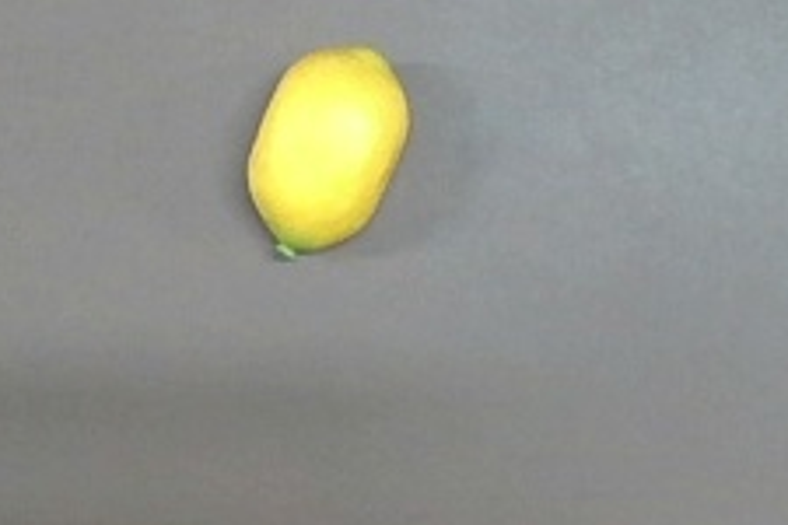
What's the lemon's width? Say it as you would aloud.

two inches

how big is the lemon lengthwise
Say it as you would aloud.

four inches

